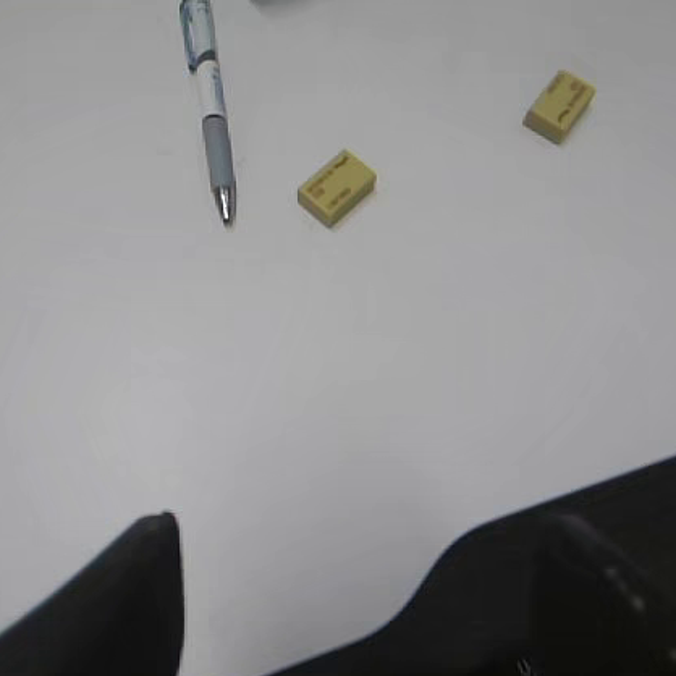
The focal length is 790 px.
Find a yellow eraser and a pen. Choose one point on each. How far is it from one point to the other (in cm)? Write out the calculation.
Yellow eraser: at (343, 181), depth ≈ 36.2 cm
Pen: at (220, 185), depth ≈ 36.2 cm
Difference across the image ≈ 5.6 cm
Depth difference = 36.2 - 36.2 = 0.0 cm
Distance = √(difference across the image² + depth difference²) = √(5.6² + 0.0²) = 5.6 cm
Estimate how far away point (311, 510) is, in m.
0.314
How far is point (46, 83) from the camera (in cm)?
38.8
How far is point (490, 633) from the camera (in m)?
1.014
